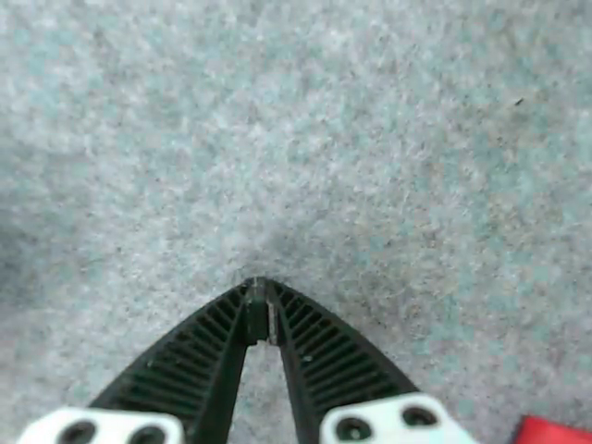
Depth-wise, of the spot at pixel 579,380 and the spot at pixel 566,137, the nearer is the spot at pixel 566,137.
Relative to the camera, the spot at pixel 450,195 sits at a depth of 115 mm.
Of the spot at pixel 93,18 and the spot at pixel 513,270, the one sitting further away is the spot at pixel 513,270.
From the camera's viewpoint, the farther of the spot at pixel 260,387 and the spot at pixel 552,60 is the spot at pixel 260,387.
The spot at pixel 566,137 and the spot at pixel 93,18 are 123 mm apart.
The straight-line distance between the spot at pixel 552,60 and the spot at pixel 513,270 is 57 mm.
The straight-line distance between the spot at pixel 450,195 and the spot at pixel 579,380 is 80 mm.
